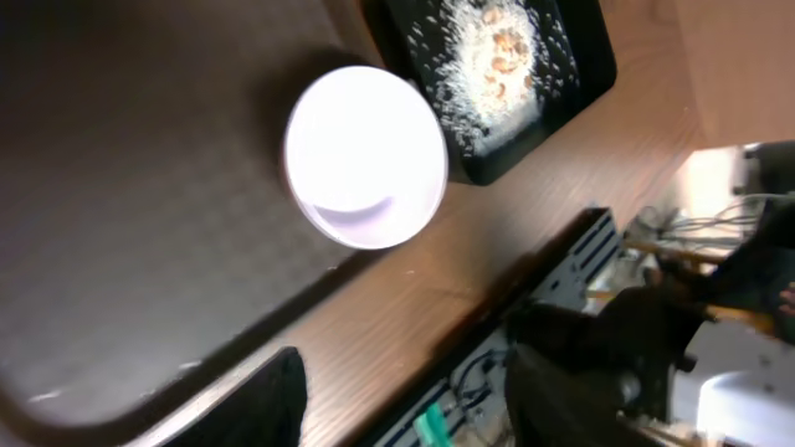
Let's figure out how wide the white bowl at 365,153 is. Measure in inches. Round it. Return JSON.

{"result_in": 5}

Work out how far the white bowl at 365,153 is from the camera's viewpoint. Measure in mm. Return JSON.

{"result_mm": 296}

